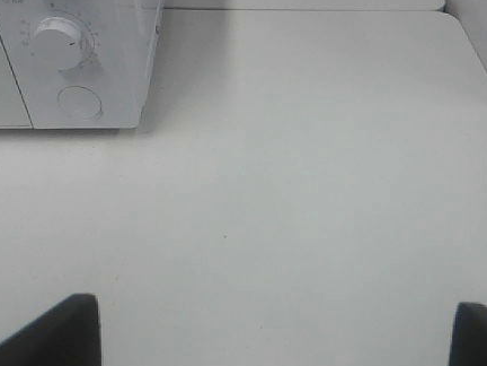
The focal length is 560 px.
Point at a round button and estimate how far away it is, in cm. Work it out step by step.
Location: (80, 103)
Edges: (59, 102), (100, 102)
Size in the image = 100 - 59 = 41 px
Real size ≈ 3.5 cm
Depth = focal length × real size / size in the image = 560 × 3.5 / 41 = 47.8 cm
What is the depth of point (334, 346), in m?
0.388
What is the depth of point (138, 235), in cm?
44.8
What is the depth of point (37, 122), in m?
0.502
